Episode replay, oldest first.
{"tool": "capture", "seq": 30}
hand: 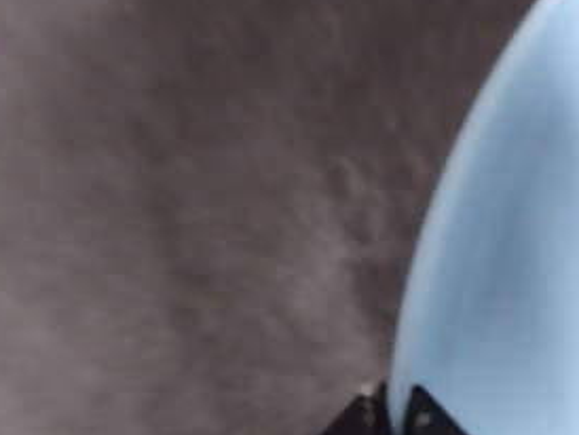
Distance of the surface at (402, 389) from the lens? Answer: Around 12.7 centimetres.
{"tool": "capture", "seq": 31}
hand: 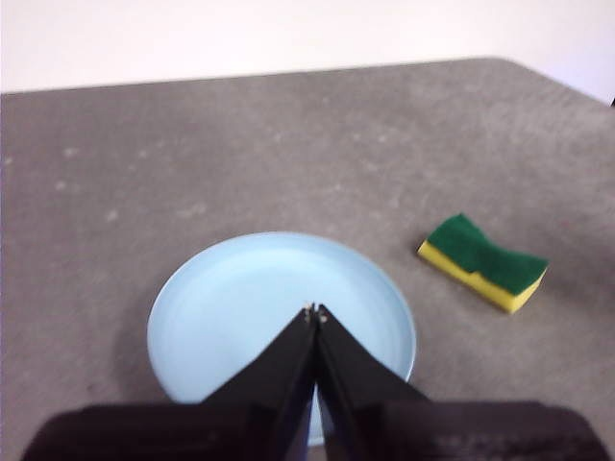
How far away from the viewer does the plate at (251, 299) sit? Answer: 37.3 centimetres or so.
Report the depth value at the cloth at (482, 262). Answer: It's roughly 41.1 centimetres from the lens.
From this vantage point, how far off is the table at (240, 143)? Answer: Somewhere near 59.0 centimetres.
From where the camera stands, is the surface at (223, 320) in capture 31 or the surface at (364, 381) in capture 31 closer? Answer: Pretty sure it's the surface at (364, 381) in capture 31.
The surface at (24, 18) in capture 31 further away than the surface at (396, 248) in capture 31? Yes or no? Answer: Yes.
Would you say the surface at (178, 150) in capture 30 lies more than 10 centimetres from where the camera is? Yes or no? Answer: Yes.
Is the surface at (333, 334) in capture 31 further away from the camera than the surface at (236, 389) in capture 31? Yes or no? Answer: Yes.
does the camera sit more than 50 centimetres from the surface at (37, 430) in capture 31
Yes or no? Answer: No.
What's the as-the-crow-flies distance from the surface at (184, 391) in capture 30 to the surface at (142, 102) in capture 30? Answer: 6.2 centimetres
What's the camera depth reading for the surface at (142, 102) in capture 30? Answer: That's 20.7 centimetres.
